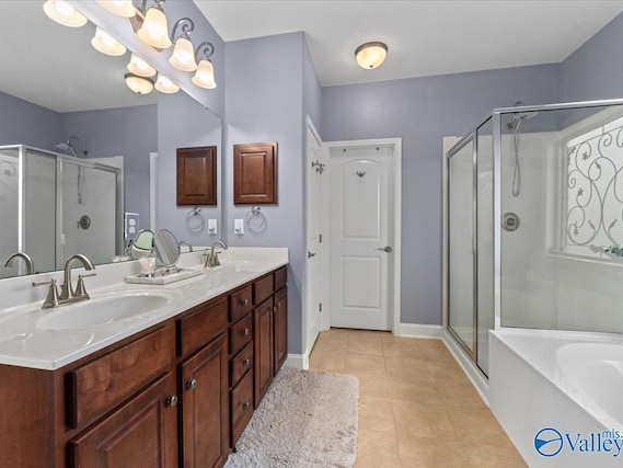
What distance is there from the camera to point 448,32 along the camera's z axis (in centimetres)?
240

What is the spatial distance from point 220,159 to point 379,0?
154cm

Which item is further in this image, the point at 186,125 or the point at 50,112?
the point at 186,125

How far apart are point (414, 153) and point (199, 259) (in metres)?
2.27

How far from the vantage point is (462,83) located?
3002 mm

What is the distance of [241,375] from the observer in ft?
4.86

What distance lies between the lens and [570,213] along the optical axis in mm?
2367

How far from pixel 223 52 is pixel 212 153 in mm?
887

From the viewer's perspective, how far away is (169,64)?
70.9 inches

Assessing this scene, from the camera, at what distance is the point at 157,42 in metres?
1.47

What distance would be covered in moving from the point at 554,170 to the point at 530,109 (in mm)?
758

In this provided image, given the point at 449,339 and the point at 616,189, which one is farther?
the point at 449,339

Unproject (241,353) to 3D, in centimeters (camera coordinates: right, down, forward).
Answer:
(-35, 60, 149)

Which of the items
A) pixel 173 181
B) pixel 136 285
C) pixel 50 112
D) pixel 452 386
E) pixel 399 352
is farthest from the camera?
pixel 399 352

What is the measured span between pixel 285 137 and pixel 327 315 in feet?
6.28

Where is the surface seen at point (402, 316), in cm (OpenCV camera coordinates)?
(91, 83, 310)

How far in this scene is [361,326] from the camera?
10.6ft

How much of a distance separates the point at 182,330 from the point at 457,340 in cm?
246

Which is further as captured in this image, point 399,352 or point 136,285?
point 399,352

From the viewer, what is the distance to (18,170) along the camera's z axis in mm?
960

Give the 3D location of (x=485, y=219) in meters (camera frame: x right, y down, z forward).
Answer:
(1.22, -0.10, 2.19)

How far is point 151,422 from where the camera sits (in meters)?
0.86

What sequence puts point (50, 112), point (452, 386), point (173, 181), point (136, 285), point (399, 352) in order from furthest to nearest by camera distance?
1. point (399, 352)
2. point (452, 386)
3. point (173, 181)
4. point (136, 285)
5. point (50, 112)
